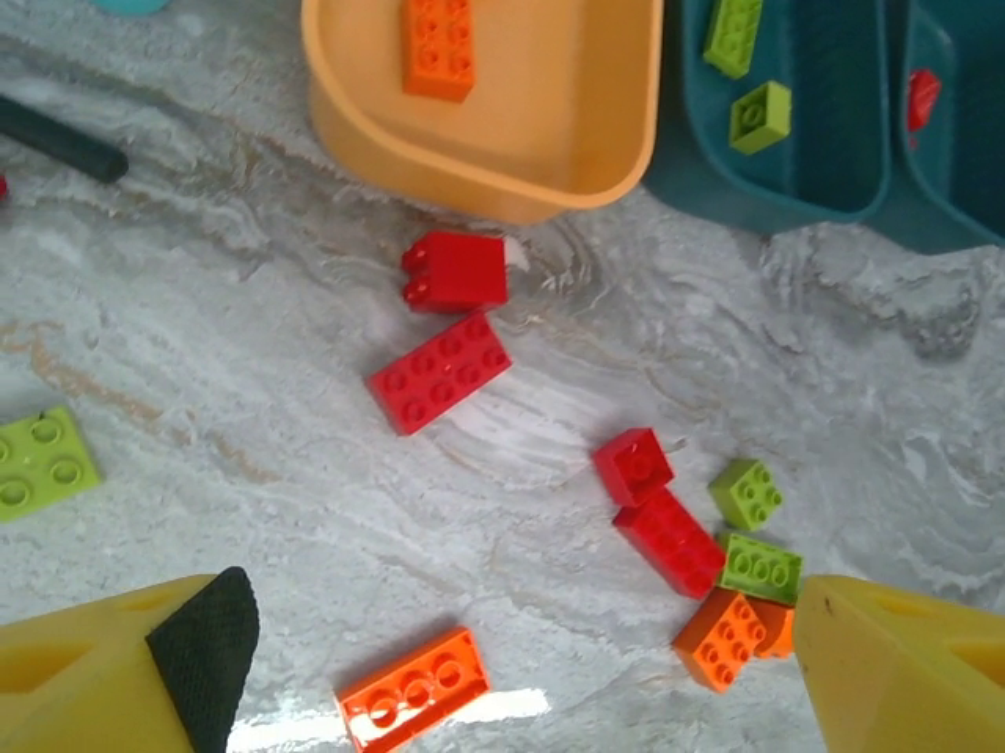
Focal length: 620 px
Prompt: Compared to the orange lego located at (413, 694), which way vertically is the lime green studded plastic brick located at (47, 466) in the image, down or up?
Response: Up

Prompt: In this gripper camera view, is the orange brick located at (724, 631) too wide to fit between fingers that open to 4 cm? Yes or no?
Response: Yes

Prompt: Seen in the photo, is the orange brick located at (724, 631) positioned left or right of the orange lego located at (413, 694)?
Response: Right

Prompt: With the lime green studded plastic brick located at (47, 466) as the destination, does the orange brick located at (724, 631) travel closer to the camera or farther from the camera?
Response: Closer

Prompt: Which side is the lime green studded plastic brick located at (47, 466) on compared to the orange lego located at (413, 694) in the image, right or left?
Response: Left

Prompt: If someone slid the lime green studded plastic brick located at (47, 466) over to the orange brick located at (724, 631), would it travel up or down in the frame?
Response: Down

